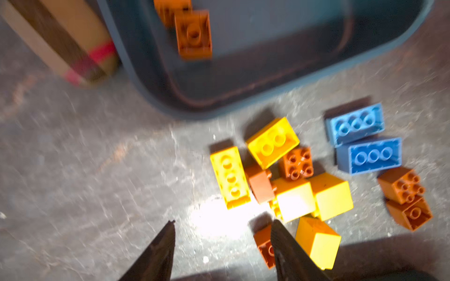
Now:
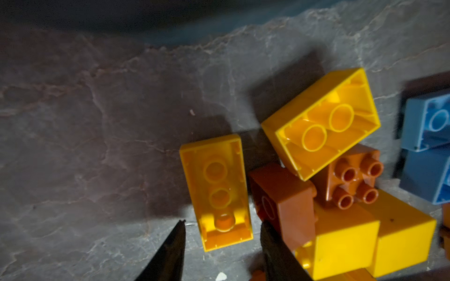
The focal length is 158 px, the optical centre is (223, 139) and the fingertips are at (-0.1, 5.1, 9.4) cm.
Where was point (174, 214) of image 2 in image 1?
[207, 191]
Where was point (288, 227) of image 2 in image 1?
[256, 190]
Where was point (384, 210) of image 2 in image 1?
[321, 179]
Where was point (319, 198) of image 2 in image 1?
[284, 177]
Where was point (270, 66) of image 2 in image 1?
[250, 114]
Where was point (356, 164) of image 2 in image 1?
[298, 154]
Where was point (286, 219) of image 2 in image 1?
[255, 187]
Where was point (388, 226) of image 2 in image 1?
[321, 188]
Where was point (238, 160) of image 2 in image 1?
[238, 158]
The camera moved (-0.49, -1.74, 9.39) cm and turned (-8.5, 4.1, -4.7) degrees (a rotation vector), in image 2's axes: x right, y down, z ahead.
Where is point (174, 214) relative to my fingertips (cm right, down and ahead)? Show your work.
Same point in image 1: (207, 191)
Lens distortion: small
With the camera's turn undone = (207, 191) rotated by (8.5, -4.1, 4.7) degrees = (193, 165)
Shift in y = 165 − 214 = -49 px
Pixels from centre = 165 − 139 = 26 px
Depth = (focal length × move down − pixels from centre × move ahead) ÷ shift = (158 × (-1.74) − 26 × 9.39) ÷ (-49) = (-274.92 − 244.14) ÷ (-49) = -519.06 ÷ (-49) = 10.6 cm
Right of the camera ≈ -3.3 cm
Down from the camera ≈ 4.7 cm
Offset = (right, down, depth) − fingertips = (-3.3, 4.7, 10.6) − (-0.1, 5.1, 9.4) = (-3.2, -0.4, 1.2) cm
Between the fingers? maybe
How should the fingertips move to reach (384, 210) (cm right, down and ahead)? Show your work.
Same point in image 1: (321, 179)
Lens distortion: small
With the camera's turn undone = (321, 179) rotated by (8.5, -4.1, 4.7) degrees = (301, 161)
Shift in x = 301 − 384 = -83 px
Pixels from centre = 301 − 223 = 78 px
Depth = (focal length × move right − pixels from centre × move ahead) ÷ shift = (158 × (-0.49) − 78 × 9.39) ÷ (-83) = (-77.42 − 732.42) ÷ (-83) = -809.84 ÷ (-83) = 9.8 cm
Right of the camera ≈ 10.1 cm
Down from the camera ≈ 4.1 cm
Offset = (right, down, depth) − fingertips = (10.1, 4.1, 9.8) − (-0.1, 5.1, 9.4) = (10.2, -1.0, 0.4) cm
Between the fingers? no
